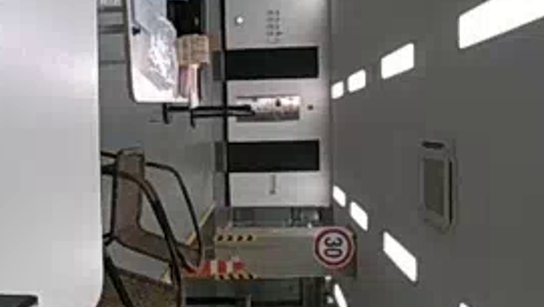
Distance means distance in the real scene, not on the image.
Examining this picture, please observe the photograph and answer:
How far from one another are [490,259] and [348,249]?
180.6cm

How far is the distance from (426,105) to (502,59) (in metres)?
1.463

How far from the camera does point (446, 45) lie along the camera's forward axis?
402.1 cm

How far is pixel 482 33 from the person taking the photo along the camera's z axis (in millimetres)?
3300

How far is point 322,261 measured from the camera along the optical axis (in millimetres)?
4986

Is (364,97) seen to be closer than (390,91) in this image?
No

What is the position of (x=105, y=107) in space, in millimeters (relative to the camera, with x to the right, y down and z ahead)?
(-1179, -327, 2998)

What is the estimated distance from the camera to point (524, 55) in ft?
9.320

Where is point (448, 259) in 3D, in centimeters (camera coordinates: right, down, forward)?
(161.4, 97.6, 413.2)

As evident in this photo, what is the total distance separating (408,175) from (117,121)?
3384 millimetres

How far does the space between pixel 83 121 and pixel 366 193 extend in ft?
22.688

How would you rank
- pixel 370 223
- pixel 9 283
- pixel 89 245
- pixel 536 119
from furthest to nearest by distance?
pixel 370 223 → pixel 536 119 → pixel 89 245 → pixel 9 283

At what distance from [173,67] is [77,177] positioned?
103.6 centimetres

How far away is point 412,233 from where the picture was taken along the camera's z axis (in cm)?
506.0

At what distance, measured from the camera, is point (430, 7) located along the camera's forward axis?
4.359 metres

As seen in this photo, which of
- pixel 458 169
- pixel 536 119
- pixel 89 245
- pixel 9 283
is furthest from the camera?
pixel 458 169

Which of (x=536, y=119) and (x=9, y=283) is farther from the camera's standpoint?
(x=536, y=119)

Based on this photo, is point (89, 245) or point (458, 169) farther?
point (458, 169)

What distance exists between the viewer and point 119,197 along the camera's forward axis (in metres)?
1.769

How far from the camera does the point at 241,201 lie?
426.48 inches

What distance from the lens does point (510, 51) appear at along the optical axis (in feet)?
9.817

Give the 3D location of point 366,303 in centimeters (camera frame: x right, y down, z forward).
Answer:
(154.5, 249.1, 738.0)

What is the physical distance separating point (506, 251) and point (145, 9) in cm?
296.5
